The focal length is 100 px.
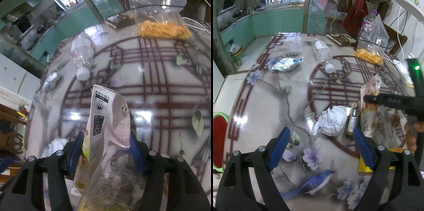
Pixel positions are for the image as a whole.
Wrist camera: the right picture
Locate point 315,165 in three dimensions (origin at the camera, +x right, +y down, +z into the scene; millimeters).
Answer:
(-8, 132, 189)

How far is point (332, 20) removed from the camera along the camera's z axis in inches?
28.27

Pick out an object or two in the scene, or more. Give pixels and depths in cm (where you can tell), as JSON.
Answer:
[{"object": "crumpled paper ball", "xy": [330, 122], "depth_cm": 19.5}, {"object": "flower-patterned desk", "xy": [266, 100], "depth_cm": 24.9}, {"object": "silver crisp packet", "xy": [285, 64], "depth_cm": 30.0}, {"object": "dark narrow wrapper", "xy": [353, 122], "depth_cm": 20.7}, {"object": "empty plastic bottle", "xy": [323, 53], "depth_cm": 31.4}, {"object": "yellow packet", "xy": [365, 164]}]

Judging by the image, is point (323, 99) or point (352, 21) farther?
point (352, 21)

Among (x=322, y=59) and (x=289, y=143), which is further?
(x=322, y=59)

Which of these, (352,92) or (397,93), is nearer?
(352,92)

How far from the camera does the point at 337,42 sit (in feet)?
1.373

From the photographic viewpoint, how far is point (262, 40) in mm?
1730

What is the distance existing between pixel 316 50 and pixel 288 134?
1.054 ft

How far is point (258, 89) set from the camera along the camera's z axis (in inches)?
10.29

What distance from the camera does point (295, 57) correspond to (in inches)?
13.75

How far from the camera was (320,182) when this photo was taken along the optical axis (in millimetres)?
172

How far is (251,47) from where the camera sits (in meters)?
1.575

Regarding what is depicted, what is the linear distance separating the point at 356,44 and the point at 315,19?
0.696 m

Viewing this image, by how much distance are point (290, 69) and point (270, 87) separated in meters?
0.087

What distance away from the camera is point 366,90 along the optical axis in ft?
0.794

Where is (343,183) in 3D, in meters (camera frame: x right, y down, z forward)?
(0.055, 0.181, 0.172)

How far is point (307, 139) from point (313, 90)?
135 millimetres
